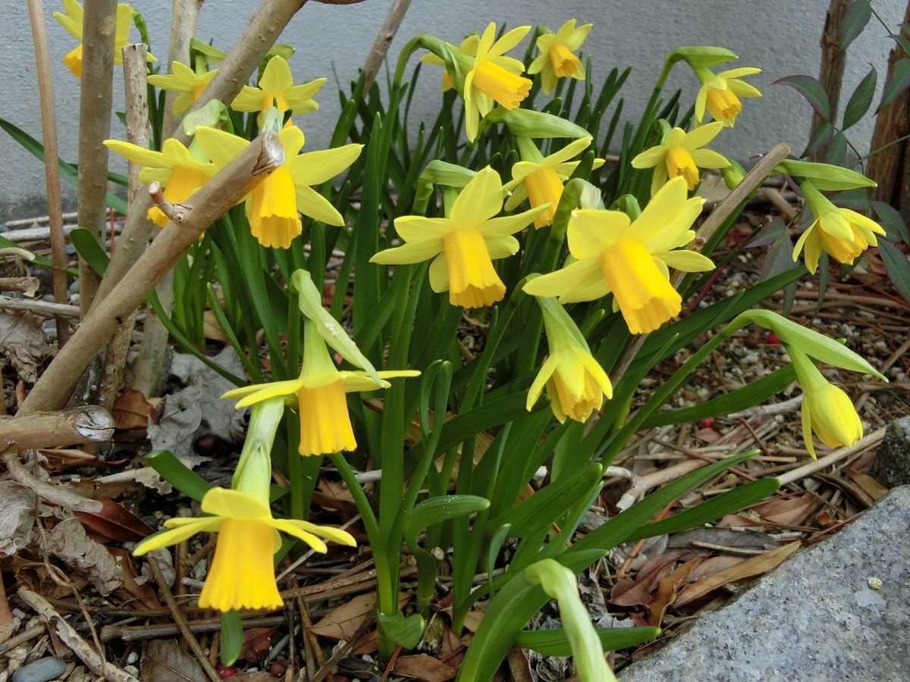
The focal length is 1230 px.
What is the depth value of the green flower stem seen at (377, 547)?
61.3 cm

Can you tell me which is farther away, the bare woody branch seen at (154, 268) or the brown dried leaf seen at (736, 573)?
the brown dried leaf

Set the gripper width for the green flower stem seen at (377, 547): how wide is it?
0.6 cm

